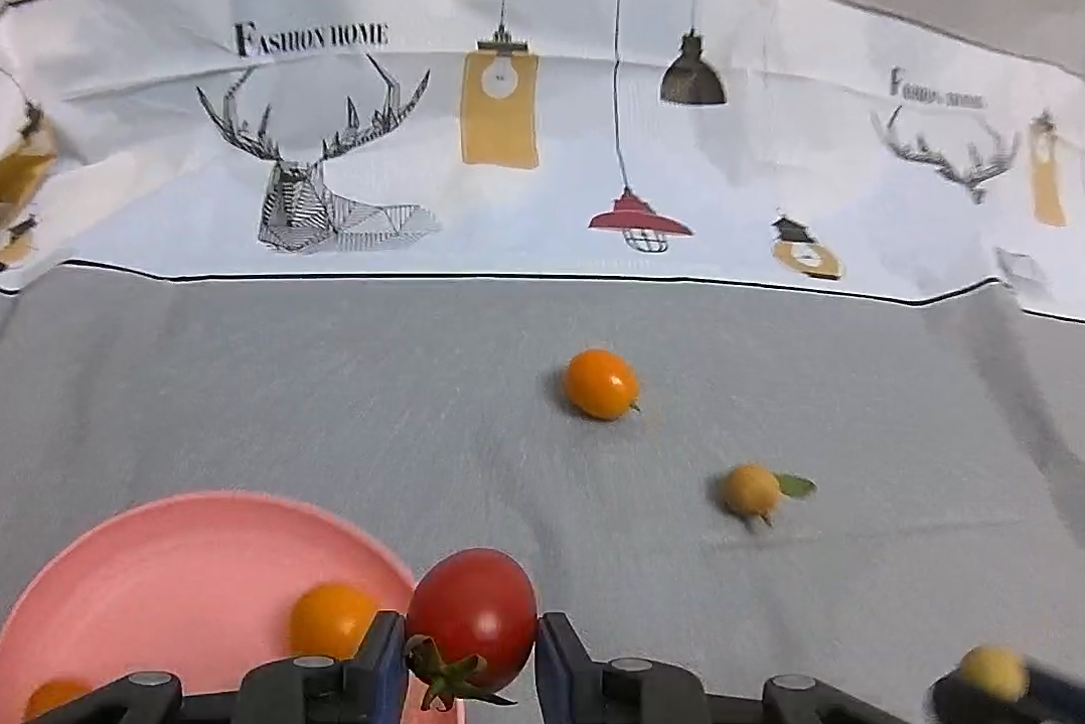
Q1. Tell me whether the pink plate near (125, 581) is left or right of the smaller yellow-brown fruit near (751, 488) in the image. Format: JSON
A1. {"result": "left"}

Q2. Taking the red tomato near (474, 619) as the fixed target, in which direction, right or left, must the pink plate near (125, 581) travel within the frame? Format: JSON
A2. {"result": "right"}

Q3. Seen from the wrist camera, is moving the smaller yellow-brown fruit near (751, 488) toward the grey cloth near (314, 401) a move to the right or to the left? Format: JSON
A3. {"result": "left"}

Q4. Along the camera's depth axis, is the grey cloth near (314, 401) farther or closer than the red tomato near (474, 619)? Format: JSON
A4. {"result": "farther"}

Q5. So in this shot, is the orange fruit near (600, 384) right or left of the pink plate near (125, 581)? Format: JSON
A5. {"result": "right"}

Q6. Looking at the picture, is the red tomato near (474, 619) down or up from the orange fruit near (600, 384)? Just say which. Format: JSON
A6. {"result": "down"}

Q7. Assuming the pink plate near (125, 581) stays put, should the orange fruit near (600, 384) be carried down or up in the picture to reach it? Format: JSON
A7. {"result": "down"}

